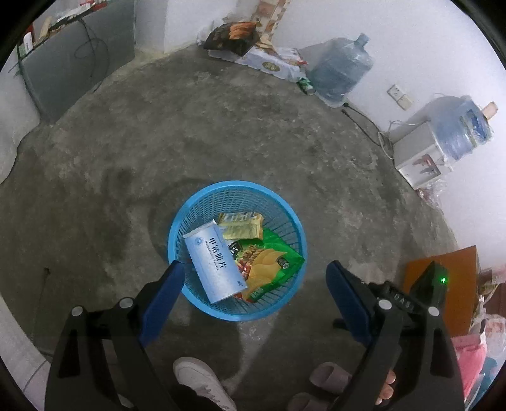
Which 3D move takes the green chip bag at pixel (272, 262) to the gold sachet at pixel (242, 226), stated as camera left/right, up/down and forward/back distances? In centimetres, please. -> left: 5.6 centimetres / up: 6.4 centimetres / forward: 4.0 centimetres
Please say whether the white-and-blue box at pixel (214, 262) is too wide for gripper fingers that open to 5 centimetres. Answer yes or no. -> yes
